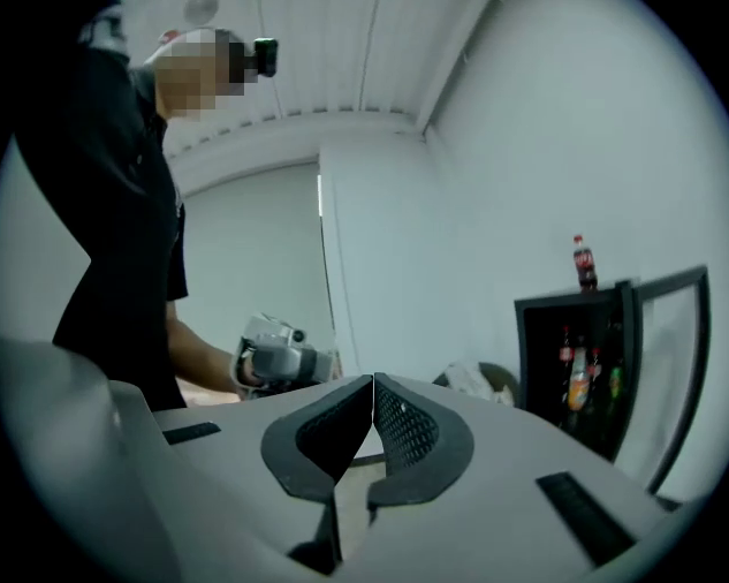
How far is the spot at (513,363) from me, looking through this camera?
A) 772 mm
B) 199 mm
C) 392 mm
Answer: A)
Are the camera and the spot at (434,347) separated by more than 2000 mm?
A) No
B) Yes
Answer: A)
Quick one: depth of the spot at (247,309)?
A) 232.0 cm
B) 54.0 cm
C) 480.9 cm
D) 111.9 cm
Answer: D)
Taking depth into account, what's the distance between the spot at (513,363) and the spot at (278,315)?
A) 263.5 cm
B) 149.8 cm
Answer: B)
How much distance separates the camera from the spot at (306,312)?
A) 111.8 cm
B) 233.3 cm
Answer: A)
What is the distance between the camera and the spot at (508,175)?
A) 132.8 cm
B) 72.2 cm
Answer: B)
